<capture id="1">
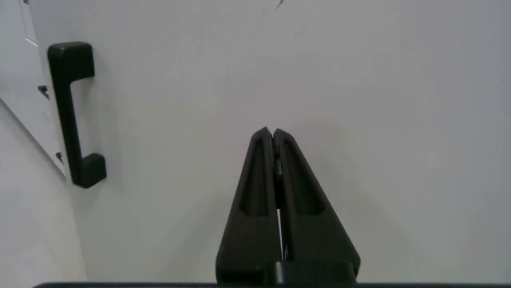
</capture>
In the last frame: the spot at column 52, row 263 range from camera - 72.2 centimeters
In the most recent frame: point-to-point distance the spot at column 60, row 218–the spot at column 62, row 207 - 6.0 centimeters
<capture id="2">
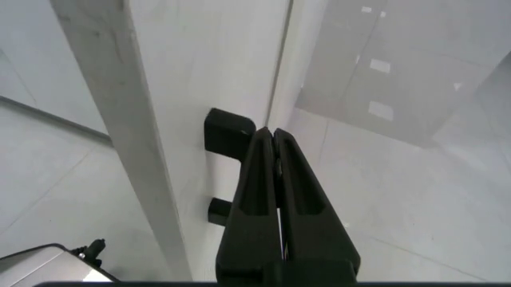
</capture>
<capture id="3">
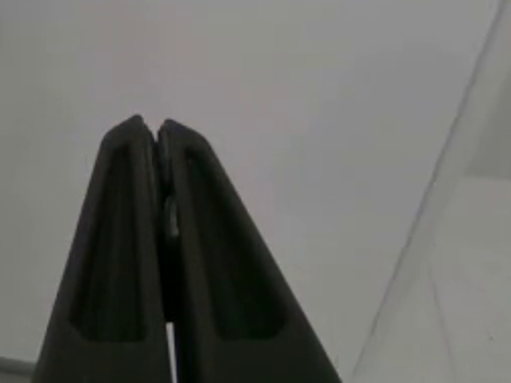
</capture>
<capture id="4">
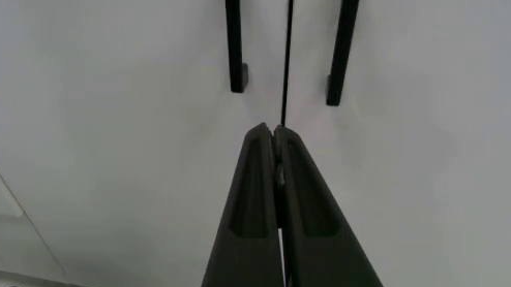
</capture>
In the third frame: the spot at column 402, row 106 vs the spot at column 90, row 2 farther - the spot at column 402, row 106
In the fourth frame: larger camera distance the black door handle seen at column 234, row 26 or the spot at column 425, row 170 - the spot at column 425, row 170
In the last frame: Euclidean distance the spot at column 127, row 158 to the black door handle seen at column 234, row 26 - 22.5 centimeters
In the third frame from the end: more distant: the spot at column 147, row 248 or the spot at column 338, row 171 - the spot at column 338, row 171
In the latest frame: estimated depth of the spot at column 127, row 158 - 39.1 centimeters
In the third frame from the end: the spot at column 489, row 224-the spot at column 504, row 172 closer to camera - the spot at column 489, row 224
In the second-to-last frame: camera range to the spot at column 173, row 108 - 49.0 centimeters
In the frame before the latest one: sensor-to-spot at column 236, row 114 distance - 49.6 centimeters
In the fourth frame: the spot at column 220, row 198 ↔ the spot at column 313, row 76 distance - 20.4 centimeters
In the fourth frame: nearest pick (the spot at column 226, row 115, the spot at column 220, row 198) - the spot at column 226, row 115
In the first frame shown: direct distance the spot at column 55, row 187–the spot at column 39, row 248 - 29.3 centimeters
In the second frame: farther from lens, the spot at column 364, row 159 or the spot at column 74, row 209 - the spot at column 364, row 159
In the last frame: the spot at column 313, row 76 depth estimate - 28.3 centimeters
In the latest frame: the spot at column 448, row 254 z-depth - 41.0 centimeters
